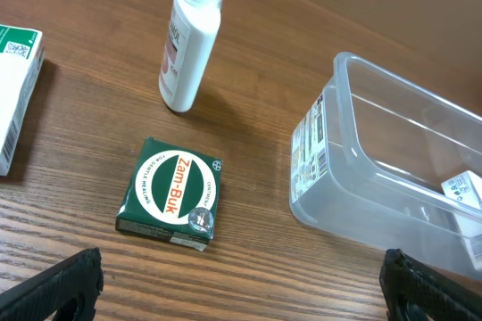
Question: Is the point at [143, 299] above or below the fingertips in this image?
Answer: In the image, the point at [143, 299] is below the fingertips.

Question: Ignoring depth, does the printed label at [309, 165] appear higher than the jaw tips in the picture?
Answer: Yes.

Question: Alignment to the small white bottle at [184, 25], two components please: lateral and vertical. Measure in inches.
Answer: 1.6 inches to the left and 2.7 inches up, roughly.

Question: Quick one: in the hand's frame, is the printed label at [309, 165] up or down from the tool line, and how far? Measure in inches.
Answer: In the gripper's frame, the vertical correction needed to align with the printed label at [309, 165] is 1.4 inches down.

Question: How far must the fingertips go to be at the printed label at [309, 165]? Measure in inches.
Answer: approx 6.1 inches

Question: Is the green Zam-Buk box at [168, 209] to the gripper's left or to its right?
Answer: Left for the green Zam-Buk box at [168, 209].

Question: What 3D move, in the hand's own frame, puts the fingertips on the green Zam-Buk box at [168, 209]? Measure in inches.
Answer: The TCP reaches the green Zam-Buk box at [168, 209] after a tool-frame translation of 1.9 inches to the left, 1.6 inches down and 3.3 inches forward.

